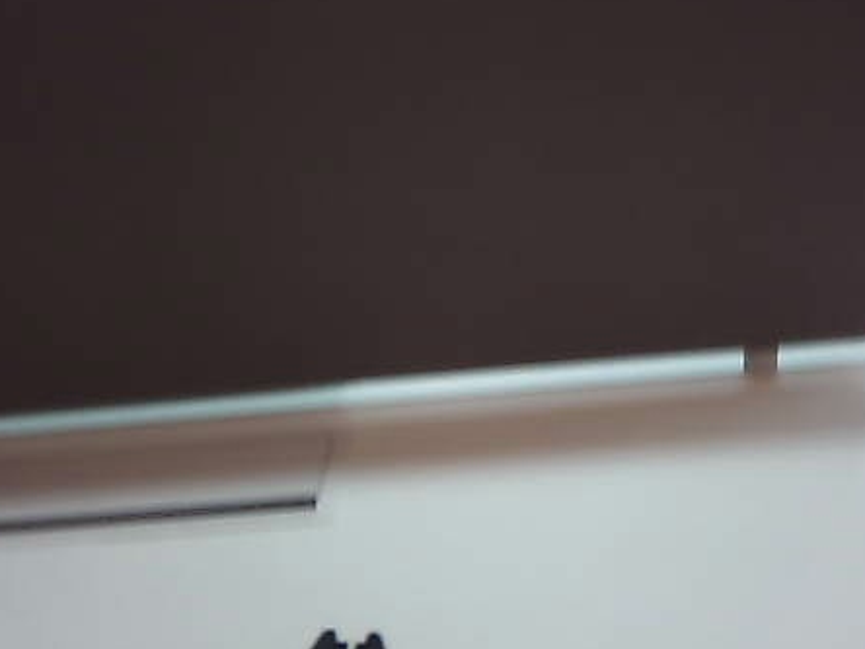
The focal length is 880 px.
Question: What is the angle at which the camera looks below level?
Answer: 22 degrees

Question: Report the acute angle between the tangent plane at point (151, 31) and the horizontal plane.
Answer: 85 degrees

